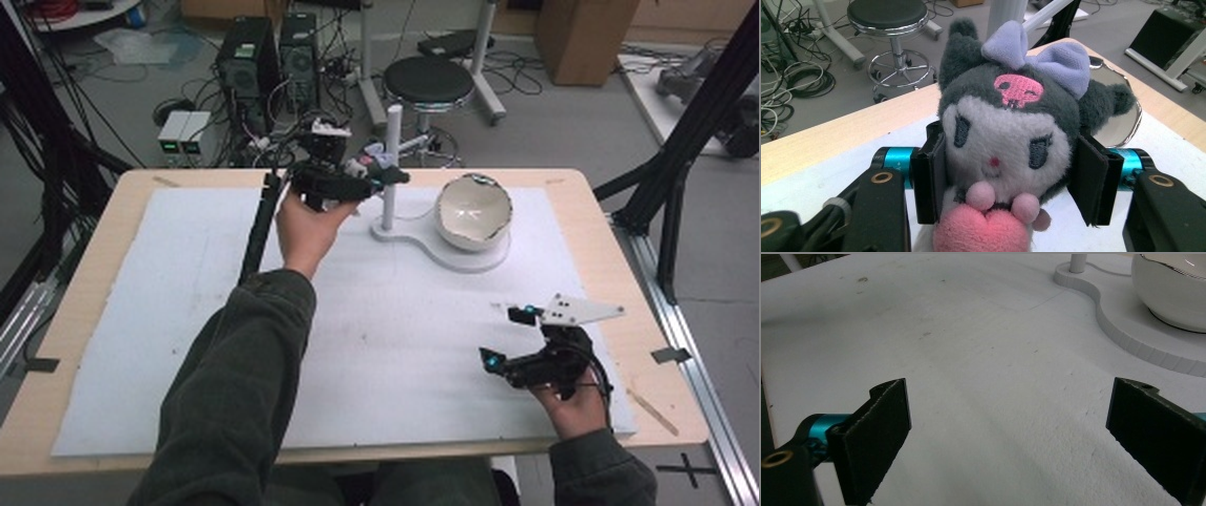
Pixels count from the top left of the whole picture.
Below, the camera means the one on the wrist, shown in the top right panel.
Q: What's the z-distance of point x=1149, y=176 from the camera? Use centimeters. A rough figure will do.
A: Looks like 7 cm.
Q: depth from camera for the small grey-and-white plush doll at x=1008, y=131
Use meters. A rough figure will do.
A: I'd estimate 0.07 m.
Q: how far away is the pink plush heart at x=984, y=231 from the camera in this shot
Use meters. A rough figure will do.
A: Roughly 0.07 m from the viewpoint.
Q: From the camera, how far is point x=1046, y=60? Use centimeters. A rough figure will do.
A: About 9 cm from the camera.
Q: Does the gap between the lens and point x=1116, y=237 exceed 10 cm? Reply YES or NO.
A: YES
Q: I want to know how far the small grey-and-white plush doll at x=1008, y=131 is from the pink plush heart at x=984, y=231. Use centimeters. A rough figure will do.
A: 3 cm
